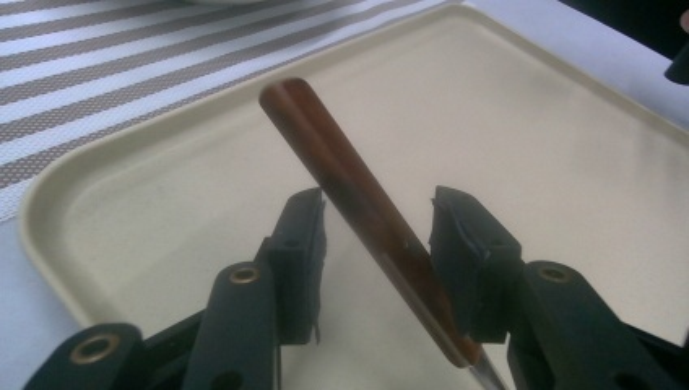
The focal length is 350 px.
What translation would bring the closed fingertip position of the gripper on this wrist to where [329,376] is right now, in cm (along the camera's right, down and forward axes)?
(-1.5, 5.6, 0.9)

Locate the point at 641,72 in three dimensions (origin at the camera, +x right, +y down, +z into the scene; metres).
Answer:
(0.326, -0.135, 0.385)

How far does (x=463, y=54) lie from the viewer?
29.6 centimetres

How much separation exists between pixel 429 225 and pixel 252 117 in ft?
0.352

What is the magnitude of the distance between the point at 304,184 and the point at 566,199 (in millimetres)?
164

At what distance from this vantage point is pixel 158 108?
0.179m

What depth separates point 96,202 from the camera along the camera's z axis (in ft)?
0.450

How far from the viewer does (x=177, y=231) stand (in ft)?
0.457

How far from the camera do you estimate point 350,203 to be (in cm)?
8.8

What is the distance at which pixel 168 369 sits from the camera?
60 mm

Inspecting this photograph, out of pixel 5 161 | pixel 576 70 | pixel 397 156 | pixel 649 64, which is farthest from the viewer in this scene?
pixel 649 64

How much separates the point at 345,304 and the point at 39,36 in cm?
21.2

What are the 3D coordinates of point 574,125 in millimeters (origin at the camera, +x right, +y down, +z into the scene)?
(179, -54, 273)

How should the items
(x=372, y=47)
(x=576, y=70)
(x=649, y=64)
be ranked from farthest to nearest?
1. (x=649, y=64)
2. (x=576, y=70)
3. (x=372, y=47)

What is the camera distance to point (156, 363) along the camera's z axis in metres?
0.061

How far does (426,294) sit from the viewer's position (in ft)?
0.307

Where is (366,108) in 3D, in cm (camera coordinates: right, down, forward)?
(1.3, -5.4, 21.8)

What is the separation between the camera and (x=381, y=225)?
9.0cm

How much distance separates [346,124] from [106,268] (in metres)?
0.135

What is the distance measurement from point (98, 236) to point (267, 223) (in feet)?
0.204

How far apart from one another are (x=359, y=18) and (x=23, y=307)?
28.2 centimetres

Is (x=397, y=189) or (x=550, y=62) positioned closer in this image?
(x=397, y=189)

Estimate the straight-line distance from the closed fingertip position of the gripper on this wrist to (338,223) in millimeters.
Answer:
50

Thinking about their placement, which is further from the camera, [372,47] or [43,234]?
[372,47]

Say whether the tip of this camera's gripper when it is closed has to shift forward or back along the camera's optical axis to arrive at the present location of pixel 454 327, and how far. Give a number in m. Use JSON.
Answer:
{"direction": "back", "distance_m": 0.017}

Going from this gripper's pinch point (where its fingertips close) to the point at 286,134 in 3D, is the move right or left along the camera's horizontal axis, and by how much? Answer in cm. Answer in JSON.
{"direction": "left", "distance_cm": 2.4}

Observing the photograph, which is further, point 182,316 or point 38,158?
point 38,158
